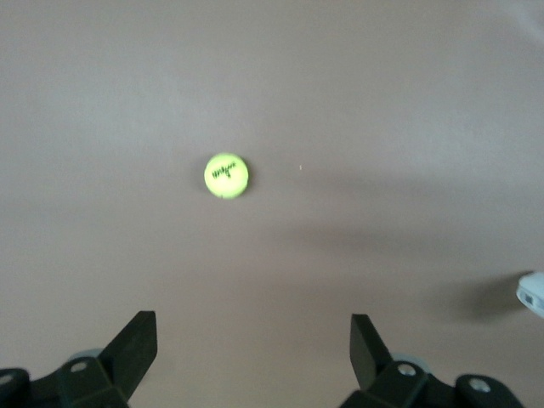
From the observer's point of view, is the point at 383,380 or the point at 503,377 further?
the point at 503,377

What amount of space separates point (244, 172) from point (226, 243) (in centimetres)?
14.0

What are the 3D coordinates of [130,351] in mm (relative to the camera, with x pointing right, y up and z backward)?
(-55, -55, -124)

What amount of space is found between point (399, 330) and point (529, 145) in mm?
399

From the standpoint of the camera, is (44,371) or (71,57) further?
(44,371)

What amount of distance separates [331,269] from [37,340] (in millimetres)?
557

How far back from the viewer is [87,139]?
543 mm

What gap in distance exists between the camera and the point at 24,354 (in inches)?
23.91

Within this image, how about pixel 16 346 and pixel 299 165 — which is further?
pixel 16 346

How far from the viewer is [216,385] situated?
62.7 cm

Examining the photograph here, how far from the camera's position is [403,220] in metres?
0.580

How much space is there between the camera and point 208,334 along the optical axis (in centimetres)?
60.8

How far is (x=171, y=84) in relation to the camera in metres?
0.531

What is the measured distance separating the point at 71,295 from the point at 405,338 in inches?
24.49

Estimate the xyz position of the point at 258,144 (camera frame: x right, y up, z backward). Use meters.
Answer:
(-0.026, 0.106, -0.551)

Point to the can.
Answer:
(533, 293)

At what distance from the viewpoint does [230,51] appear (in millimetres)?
524

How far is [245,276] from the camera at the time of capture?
591 millimetres
